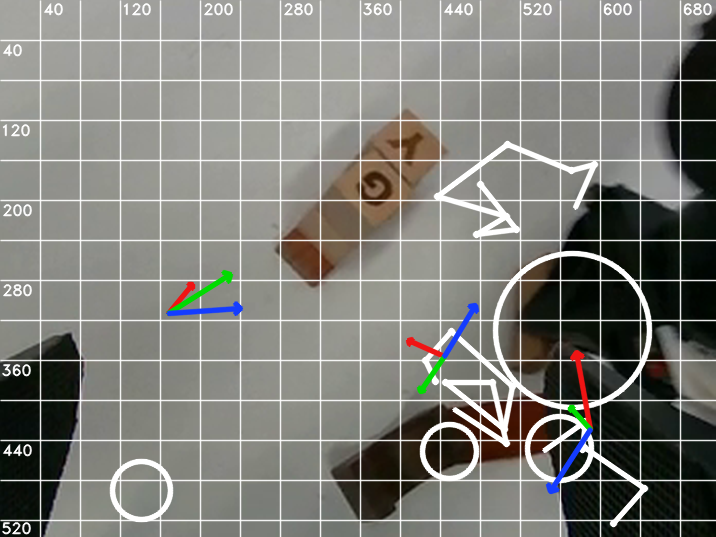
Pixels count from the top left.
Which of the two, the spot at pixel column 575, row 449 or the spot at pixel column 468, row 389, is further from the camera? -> The spot at pixel column 468, row 389
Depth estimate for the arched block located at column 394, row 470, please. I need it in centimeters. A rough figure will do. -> 40 cm
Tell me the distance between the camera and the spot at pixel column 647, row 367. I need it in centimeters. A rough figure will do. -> 31 cm
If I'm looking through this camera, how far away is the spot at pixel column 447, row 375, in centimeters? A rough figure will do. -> 44 cm
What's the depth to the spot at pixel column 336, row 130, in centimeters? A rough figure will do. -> 47 cm
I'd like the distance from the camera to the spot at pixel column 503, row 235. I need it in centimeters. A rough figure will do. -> 48 cm
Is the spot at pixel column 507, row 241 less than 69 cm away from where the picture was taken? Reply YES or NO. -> YES
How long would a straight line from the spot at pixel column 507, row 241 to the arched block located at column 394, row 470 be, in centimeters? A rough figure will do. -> 16 cm
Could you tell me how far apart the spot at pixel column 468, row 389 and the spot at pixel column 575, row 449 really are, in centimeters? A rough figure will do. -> 32 cm
